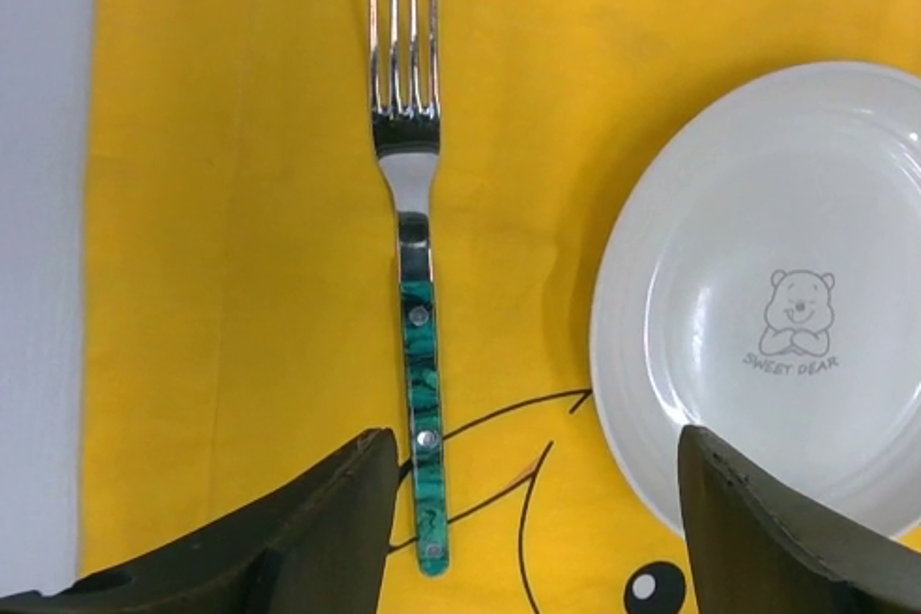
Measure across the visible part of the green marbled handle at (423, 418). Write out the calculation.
True span ≈ 13.8 cm
Opposite edges: (412, 213), (433, 576)
Apparent span = sqrt((433 - 412)^2 + (576 - 213)^2) = 364 px
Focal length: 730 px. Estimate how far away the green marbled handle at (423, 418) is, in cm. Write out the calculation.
Distance = focal length * true span / apparent span = 730 * 13.8 / 364 = 27.7 cm
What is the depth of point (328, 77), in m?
0.245
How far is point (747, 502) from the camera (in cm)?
10.1
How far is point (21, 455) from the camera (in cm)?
24.5
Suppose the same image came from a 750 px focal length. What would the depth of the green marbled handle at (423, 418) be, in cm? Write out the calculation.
Distance = focal length * true span / apparent span = 750 * 13.8 / 364 = 28.4 cm
